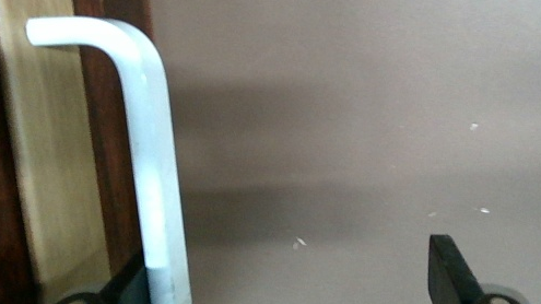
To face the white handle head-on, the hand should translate 4cm to the left and 8cm up.
